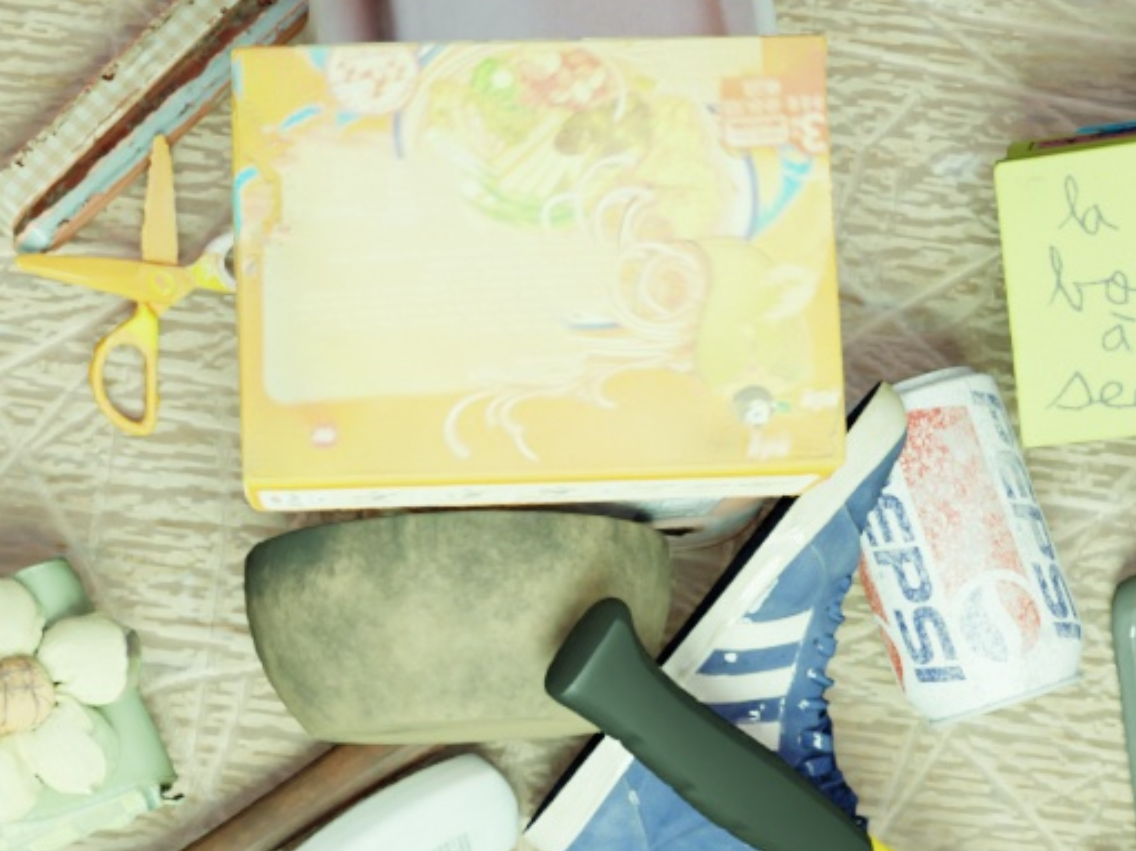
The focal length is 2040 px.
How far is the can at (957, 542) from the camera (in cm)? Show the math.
Edge pixels: (893, 384), (1003, 707)
Physical size ≈ 14.1 cm
Apparent size = √((1003 − 893)² + (707 − 384)²) = 341 px
Depth = focal length × physical size / apparent size = 2040 × 14.1 / 341 = 84.4 cm
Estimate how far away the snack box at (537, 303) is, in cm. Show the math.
Edge pixels: (235, 273), (836, 273)
Physical size ≈ 20.2 cm
Apparent size = 836 − 235 = 601 px
Depth = focal length × physical size / apparent size = 2040 × 20.2 / 601 = 68.6 cm
